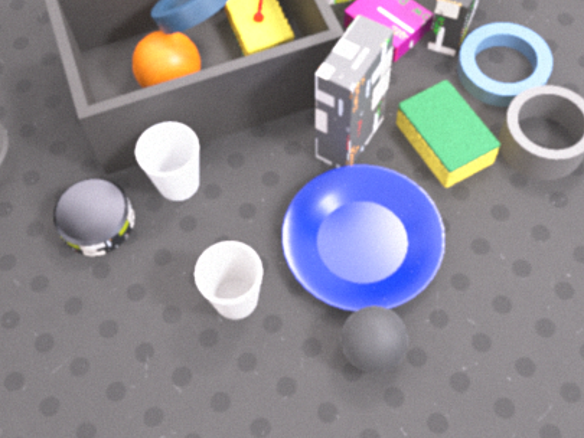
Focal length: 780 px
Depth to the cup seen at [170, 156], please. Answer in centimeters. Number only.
90.6
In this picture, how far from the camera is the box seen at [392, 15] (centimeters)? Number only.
97.8
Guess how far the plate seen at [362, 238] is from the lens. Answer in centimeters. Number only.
87.4
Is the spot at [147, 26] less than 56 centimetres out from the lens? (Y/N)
N
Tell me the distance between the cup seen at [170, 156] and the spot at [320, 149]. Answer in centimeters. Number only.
17.4
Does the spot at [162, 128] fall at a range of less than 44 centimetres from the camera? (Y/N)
N
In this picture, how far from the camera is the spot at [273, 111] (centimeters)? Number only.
93.5
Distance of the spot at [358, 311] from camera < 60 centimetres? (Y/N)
N
